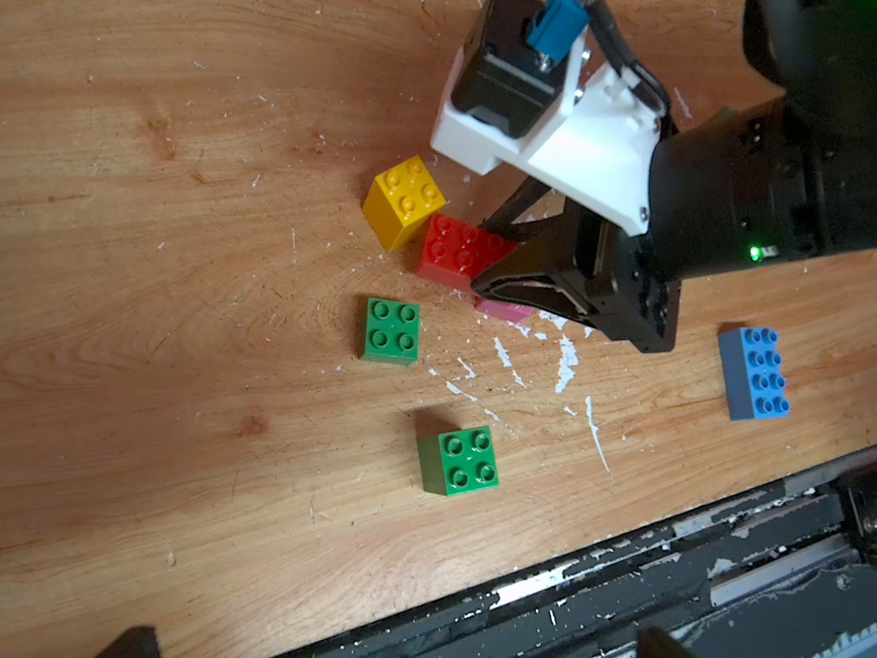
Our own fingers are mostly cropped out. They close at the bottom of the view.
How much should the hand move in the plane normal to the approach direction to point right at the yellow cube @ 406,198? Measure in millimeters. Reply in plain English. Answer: The in-plane displacement from the gripper axis to the yellow cube @ 406,198 amounts to 8mm right and 51mm up.
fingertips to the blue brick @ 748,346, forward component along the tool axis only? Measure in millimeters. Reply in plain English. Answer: Measured along the approach axis, the fingertips are short of the blue brick @ 748,346 by 258mm.
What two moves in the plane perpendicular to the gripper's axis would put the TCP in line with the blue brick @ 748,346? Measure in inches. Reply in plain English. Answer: In the gripper frame, pointing the fingers straight at the blue brick @ 748,346 calls for a shift of 10.2in right and 1.9in down.
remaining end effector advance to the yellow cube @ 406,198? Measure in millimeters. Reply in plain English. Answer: Along the tool axis, the yellow cube @ 406,198 sits beyond the tool tip by 221mm.
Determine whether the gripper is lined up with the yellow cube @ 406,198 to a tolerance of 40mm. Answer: No
